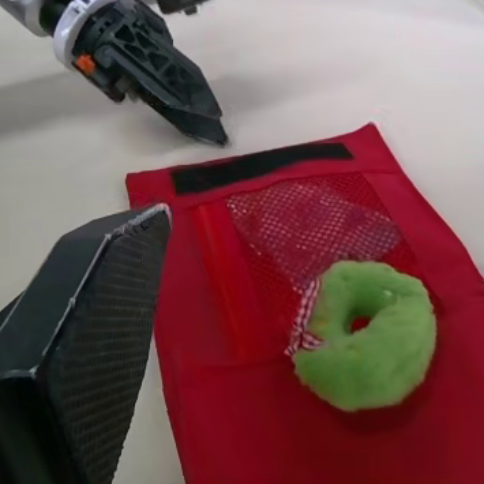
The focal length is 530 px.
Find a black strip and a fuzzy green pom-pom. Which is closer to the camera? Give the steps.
Black strip: at (195, 179), depth ≈ 34.7 cm
Fuzzy green pom-pom: at (368, 368), depth ≈ 20.5 cm
Comparison: 20.5 < 34.7
Answer: fuzzy green pom-pom
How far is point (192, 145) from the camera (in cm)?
37.3
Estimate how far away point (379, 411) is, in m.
0.235
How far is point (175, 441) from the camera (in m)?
0.229
